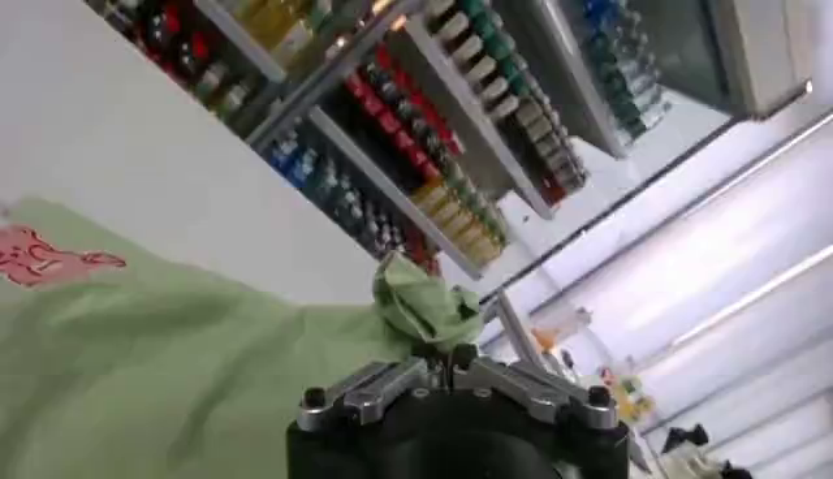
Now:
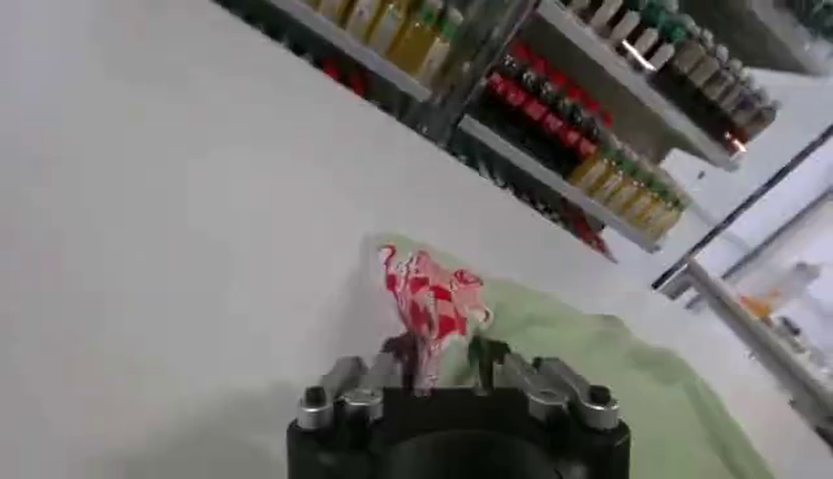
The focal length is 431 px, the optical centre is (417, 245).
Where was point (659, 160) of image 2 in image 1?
[496, 198]
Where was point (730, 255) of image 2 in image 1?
[543, 293]
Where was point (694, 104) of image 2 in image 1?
[527, 156]
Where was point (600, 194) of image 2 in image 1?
[438, 218]
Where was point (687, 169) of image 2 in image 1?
[516, 211]
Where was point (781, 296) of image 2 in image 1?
[561, 333]
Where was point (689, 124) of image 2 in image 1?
[522, 171]
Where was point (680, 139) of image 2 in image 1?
[513, 183]
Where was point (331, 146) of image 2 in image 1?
out of view
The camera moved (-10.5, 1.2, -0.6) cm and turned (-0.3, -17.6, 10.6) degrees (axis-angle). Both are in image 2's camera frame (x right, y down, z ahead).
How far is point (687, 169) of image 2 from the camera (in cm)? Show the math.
Same point in image 1: (516, 211)
Lens distortion: small
Corrected for the turn = (516, 211) rotated by (0.3, 17.6, -10.6) degrees = (661, 171)
Disparity in x = 661 − 687 = -26 px
Pixels from centre = 661 − 417 = 244 px
Depth = (focal length × move right − pixels from centre × move ahead) / disparity = (431 × (-10.5) − 244 × (-0.6)) / (-26) = (-4525.5 − (-146.4)) / (-26) = -4379.1 / (-26) = 168.4 cm
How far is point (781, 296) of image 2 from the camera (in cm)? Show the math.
Same point in image 1: (561, 333)
Lens distortion: small
Corrected for the turn = (561, 333) rotated by (0.3, 17.6, -10.6) degrees = (747, 300)
Disparity in x = 747 − 781 = -34 px
Pixels from centre = 747 − 417 = 330 px
Depth = (focal length × move right − pixels from centre × move ahead) / disparity = (431 × (-10.5) − 330 × (-0.6)) / (-34) = (-4525.5 − (-198)) / (-34) = -4327.5 / (-34) = 127.3 cm
